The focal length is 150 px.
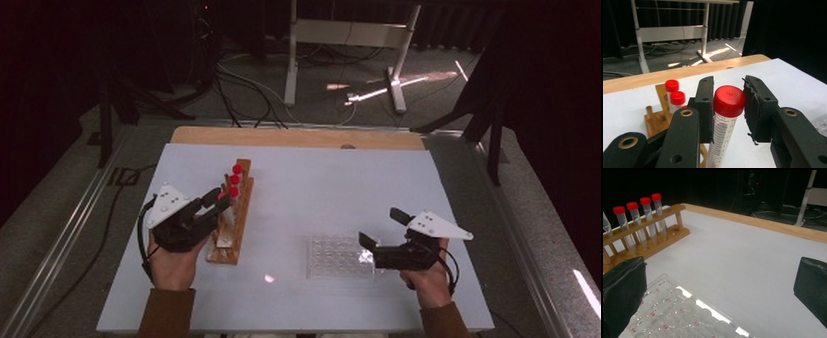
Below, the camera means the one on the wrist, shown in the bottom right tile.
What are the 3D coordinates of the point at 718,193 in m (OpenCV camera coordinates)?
(0.037, -0.621, 1.581)

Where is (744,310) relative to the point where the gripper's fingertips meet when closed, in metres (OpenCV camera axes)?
(0.045, 0.084, 0.135)

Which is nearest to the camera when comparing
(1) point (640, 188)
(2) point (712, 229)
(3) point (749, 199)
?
(2) point (712, 229)

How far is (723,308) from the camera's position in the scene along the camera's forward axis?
0.251m

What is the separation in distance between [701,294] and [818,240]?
35.1 cm

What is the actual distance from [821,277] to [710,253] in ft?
0.994

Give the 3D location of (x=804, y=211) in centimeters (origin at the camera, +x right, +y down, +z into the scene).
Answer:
(86.8, -42.1, 154.4)

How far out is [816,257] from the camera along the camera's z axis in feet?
1.107

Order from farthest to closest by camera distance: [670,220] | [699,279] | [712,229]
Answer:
[670,220] → [712,229] → [699,279]

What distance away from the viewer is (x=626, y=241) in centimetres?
33.9

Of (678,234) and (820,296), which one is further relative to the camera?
(678,234)

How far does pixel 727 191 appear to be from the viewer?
1.551 meters

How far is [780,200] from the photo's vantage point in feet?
5.256

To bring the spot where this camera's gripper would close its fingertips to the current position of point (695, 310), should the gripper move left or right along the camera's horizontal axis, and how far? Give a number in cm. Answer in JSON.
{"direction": "left", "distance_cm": 2.4}

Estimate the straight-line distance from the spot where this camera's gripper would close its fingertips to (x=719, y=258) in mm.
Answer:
241

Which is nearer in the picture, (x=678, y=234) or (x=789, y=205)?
(x=678, y=234)

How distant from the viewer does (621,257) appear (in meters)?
0.352

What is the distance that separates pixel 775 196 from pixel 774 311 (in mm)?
1738

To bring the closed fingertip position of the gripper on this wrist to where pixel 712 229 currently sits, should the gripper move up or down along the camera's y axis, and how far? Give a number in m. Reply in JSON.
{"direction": "up", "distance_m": 0.082}

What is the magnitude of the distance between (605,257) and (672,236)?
0.168m

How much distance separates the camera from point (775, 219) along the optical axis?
6.080 ft

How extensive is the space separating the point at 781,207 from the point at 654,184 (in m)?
1.257

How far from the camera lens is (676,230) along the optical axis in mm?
448

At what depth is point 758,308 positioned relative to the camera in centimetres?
24.9

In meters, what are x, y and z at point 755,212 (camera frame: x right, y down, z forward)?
(0.524, -0.548, 2.041)

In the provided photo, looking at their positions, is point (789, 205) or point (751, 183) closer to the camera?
point (751, 183)

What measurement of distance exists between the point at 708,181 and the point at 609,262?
4.716ft
